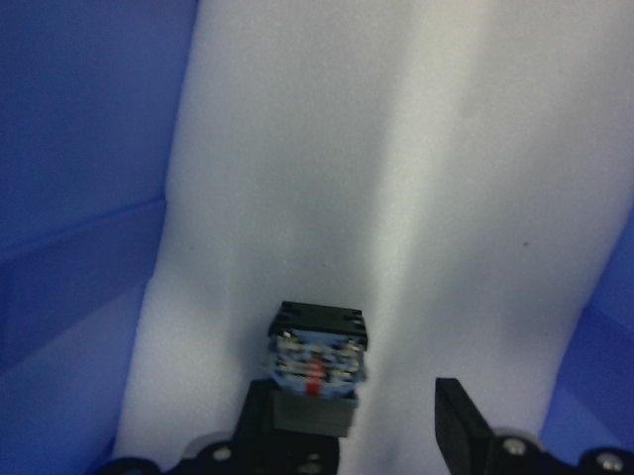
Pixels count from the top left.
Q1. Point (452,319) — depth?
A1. 18.6 cm.

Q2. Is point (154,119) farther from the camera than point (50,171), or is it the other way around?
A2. Point (154,119).

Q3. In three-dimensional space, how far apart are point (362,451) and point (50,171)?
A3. 16.4 cm.

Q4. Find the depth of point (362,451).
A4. 20.0 cm.

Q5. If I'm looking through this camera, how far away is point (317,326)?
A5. 16.4 cm.

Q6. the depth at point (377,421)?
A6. 19.6 cm.

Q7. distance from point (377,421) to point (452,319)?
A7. 5.5 cm.

